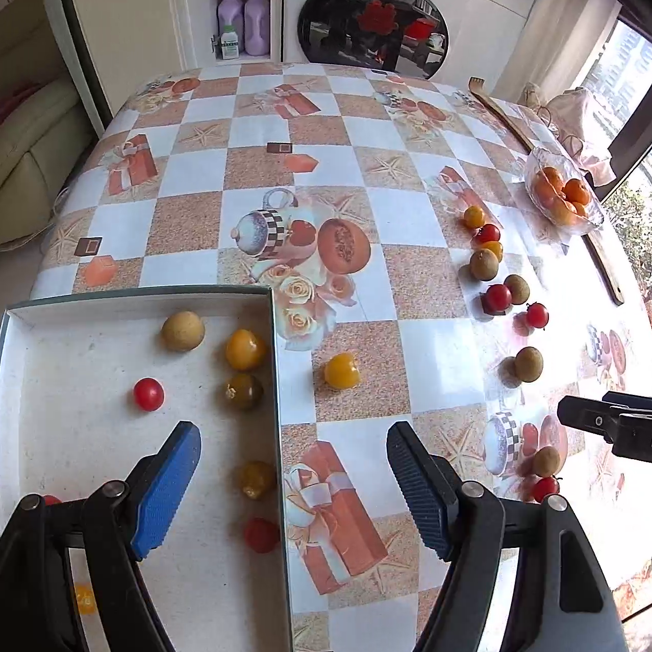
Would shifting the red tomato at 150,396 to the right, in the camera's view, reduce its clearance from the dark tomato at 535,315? yes
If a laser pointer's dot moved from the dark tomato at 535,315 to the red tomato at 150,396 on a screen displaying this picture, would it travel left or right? left
